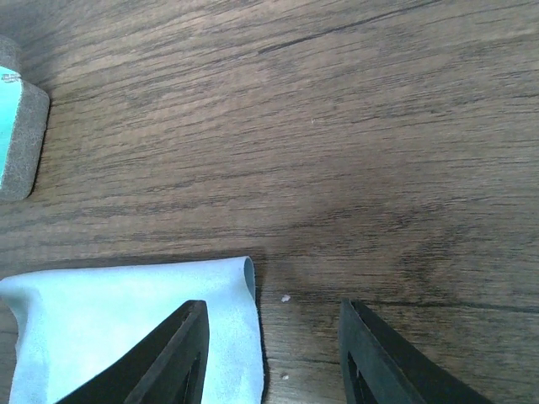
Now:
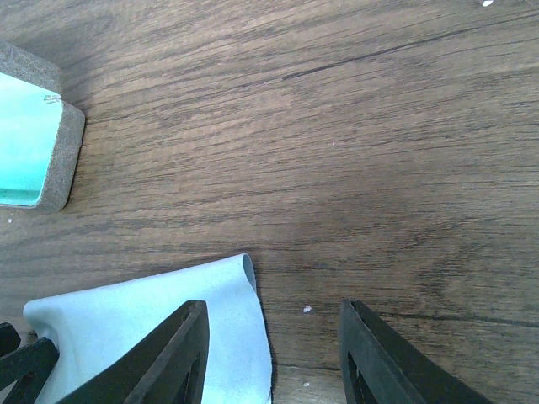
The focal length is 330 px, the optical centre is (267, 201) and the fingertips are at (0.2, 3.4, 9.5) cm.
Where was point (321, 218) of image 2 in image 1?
[299, 201]
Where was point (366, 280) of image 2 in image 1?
[348, 267]
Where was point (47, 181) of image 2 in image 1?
[8, 167]
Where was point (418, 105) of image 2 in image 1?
[402, 78]
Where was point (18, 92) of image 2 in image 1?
out of view
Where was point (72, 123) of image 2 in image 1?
[33, 104]
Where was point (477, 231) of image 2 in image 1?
[464, 212]
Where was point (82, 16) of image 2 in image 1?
out of view
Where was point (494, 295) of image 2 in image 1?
[482, 279]
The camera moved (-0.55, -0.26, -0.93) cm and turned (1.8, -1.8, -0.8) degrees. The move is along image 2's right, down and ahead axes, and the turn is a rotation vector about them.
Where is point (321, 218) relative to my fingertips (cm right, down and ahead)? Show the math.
Match in image 1: (299, 201)
Lens distortion: small, but the shift is too small to rely on once the turn is undone
Estimated depth ≈ 13.2 cm
Right of the camera = (x - centre x) · depth / focal length = (321 - 267) · 13.2 / 330 = 2.2 cm
Down from the camera = (y - centre y) · depth / focal length = (218 - 201) · 13.2 / 330 = 0.7 cm
From the fingertips = (right, down, depth) - fingertips = (2.2, 0.7, 13.2) - (0.2, 3.4, 9.5) = (2.0, -2.7, 3.7) cm
Would closing now pinch that exact spot? no
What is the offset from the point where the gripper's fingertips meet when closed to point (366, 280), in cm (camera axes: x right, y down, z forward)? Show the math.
Match in image 1: (348, 267)
Lens distortion: small
Corrected for the turn = (348, 267) rotated by (-1.8, 1.8, 0.8) degrees = (359, 280)
Parallax in x = 359 - 366 = -7 px, too small to triangulate
Estimated depth ≈ 12.1 cm
Right of the camera = (x - centre x) · depth / focal length = (366 - 267) · 12.1 / 330 = 3.6 cm
Down from the camera = (y - centre y) · depth / focal length = (280 - 201) · 12.1 / 330 = 2.9 cm
From the fingertips = (right, down, depth) - fingertips = (3.6, 2.9, 12.1) - (0.2, 3.4, 9.5) = (3.4, -0.5, 2.6) cm
Would closing now pinch that exact spot? no
